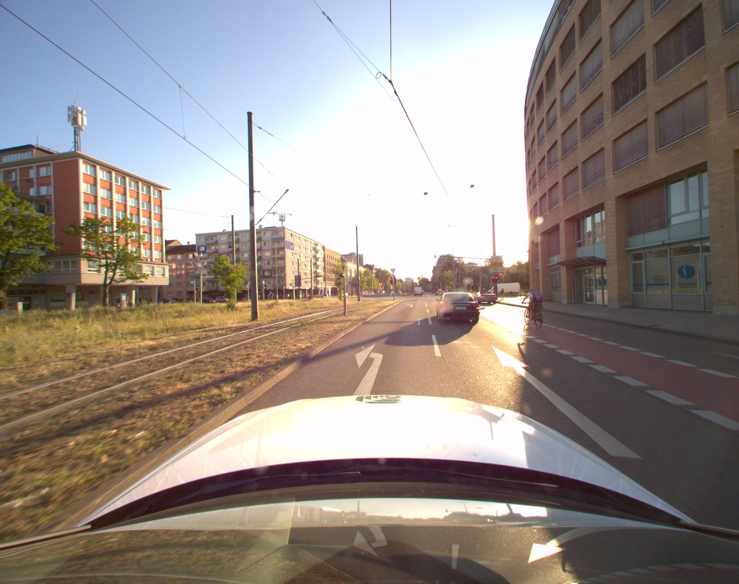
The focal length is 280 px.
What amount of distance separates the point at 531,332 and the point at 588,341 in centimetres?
190

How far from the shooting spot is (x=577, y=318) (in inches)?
559

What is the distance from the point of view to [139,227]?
42.1 meters

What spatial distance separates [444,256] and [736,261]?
91.8 feet

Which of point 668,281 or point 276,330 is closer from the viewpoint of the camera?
point 276,330

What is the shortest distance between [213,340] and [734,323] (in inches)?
697

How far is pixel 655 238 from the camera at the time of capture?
15393 millimetres

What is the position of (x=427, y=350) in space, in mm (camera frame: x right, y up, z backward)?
(1338, -1500, -6983)

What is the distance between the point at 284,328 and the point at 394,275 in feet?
96.0

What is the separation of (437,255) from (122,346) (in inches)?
1388

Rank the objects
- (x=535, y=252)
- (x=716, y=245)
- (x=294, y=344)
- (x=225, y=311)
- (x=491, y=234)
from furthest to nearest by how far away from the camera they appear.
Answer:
1. (x=491, y=234)
2. (x=535, y=252)
3. (x=225, y=311)
4. (x=716, y=245)
5. (x=294, y=344)

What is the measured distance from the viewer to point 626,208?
16914 mm

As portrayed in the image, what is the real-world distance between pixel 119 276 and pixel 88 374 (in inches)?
2089

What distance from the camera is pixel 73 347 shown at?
804 cm

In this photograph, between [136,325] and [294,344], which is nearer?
[294,344]

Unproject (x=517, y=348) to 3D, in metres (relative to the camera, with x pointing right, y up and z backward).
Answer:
(3.71, -1.49, -7.17)

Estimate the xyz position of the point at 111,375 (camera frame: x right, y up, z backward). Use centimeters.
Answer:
(-505, -161, -530)

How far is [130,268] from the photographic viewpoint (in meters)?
40.8

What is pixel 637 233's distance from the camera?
16.4 meters

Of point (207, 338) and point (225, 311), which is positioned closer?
point (207, 338)

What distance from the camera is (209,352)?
7241 mm

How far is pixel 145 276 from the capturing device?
4191 cm

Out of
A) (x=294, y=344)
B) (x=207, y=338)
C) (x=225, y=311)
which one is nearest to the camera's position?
(x=294, y=344)
